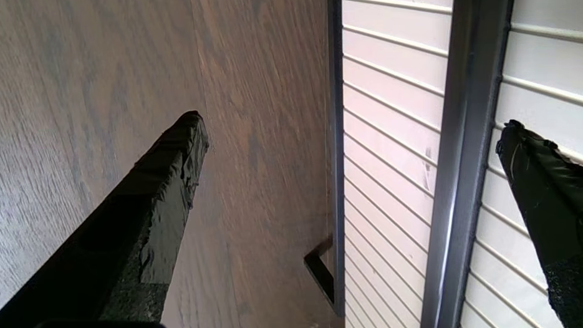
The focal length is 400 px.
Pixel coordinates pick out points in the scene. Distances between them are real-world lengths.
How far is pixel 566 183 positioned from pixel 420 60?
13.6cm

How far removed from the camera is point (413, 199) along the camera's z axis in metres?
0.25

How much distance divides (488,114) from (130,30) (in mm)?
307

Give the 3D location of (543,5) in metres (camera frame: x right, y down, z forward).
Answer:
(0.091, -0.057, 0.136)

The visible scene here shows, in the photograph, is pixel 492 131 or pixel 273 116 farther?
pixel 273 116

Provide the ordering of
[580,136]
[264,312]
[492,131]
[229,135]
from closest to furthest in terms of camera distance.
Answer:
[580,136] → [492,131] → [229,135] → [264,312]

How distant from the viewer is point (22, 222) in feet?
1.27

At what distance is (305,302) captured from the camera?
56.3cm

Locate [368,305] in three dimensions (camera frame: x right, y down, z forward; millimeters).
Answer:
(69, 127, 357)

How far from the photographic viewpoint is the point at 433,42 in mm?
198

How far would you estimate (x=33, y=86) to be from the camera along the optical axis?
0.35 metres

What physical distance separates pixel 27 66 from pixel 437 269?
349 mm

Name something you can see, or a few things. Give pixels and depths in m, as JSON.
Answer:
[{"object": "handle", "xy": [321, 272], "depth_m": 0.504}]

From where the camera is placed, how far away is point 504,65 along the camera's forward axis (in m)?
0.16

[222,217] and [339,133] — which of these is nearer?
[339,133]

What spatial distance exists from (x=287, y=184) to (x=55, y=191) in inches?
9.14

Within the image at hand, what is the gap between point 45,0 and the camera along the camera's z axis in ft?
1.06

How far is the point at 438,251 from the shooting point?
0.706 feet
